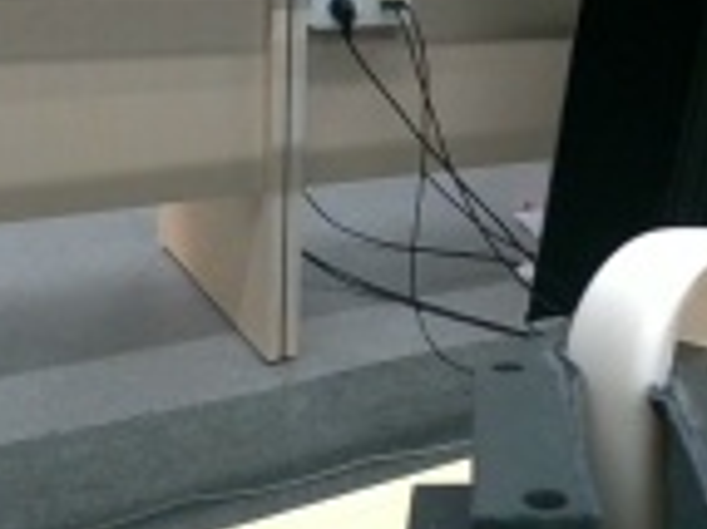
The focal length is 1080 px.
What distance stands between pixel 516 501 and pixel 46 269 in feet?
7.525

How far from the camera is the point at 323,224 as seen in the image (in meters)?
2.449

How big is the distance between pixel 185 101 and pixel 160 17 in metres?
0.132

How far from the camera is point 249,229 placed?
1.926m

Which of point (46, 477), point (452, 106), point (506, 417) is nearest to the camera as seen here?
point (506, 417)

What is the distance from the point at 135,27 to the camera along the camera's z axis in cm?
162.4

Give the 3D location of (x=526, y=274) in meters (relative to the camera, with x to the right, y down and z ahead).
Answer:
(0.354, 0.021, 2.149)

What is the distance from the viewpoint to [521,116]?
1.902m

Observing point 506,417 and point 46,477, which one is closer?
point 506,417

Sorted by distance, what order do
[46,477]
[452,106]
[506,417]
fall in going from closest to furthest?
[506,417] < [46,477] < [452,106]

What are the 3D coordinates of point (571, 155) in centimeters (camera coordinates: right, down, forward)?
(33.1, -16.3, 160.4)

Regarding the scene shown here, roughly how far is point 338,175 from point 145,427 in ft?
1.697

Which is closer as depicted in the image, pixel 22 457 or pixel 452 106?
pixel 22 457

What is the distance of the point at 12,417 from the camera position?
1.795 metres

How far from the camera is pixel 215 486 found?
5.353 feet

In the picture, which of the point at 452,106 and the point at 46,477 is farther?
the point at 452,106

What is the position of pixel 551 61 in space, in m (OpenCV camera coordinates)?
(0.350, -0.352, 1.876)

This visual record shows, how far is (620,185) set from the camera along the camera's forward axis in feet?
5.266

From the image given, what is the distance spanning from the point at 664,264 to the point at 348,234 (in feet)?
7.574

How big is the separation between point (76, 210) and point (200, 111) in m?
0.240

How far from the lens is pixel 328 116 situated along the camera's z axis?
177.8cm

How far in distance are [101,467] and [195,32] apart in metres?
0.662

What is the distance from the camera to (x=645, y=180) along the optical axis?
1592mm
